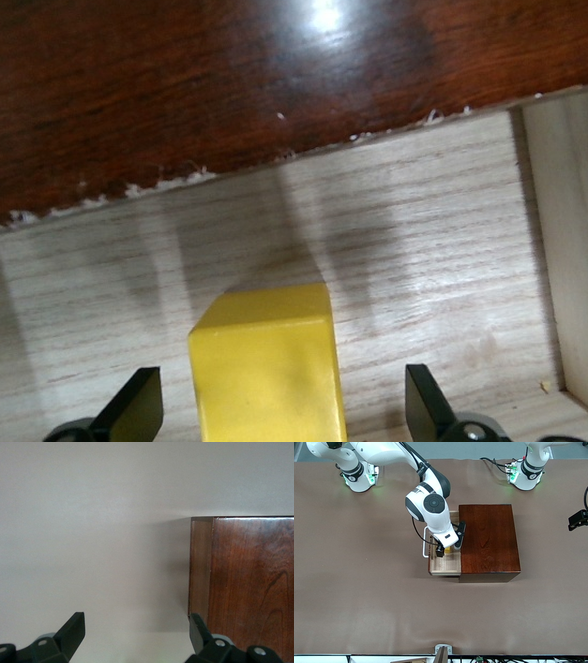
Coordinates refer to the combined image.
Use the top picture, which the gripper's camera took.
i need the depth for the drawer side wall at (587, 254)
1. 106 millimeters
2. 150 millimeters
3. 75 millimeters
2.
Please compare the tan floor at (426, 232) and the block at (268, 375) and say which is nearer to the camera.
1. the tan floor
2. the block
2.
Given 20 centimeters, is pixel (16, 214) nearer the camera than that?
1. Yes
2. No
1.
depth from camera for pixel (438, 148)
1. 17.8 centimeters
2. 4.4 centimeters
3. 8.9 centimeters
1.
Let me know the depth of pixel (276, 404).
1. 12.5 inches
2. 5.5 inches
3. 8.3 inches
2.
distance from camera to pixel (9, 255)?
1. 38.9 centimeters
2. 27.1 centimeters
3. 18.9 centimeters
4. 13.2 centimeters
3.
